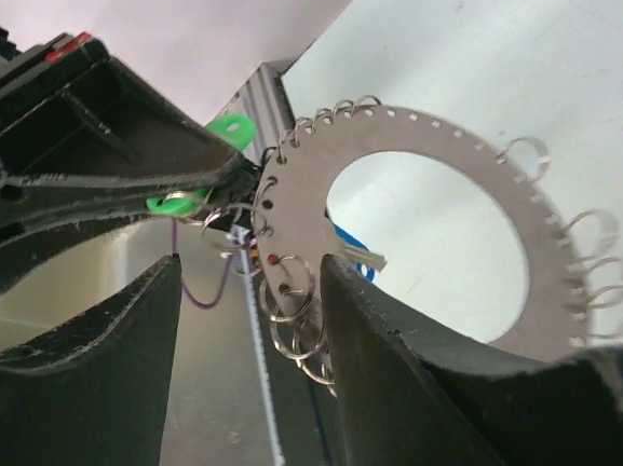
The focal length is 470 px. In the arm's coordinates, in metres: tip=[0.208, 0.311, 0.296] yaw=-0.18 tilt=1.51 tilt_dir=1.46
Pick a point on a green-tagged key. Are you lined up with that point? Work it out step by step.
Green-tagged key: at (231, 126)
Where the gripper would land if lowered vertically: (580, 392)
Offset right in the picture: about 0.001 m
Offset up in the picture: about 0.052 m
Picture right, in the arm's axes = (cos(yaw), sin(yaw)) = (cos(-0.18), sin(-0.18)) = (0.984, -0.179)
Picture up, in the arm's axes = (-sin(yaw), cos(yaw)) = (0.179, 0.984)
Move = offset right * picture right + offset up * picture up = 0.001 * (0.984, -0.179) + 0.052 * (0.179, 0.984) = (0.010, 0.051) m
New position = tip + move = (0.208, 0.311) + (0.010, 0.051) = (0.218, 0.362) m
Distance to move = sqrt(0.010^2 + 0.051^2) = 0.052 m
Lined up (within 0.02 m)? 0.052 >= 0.02, so no
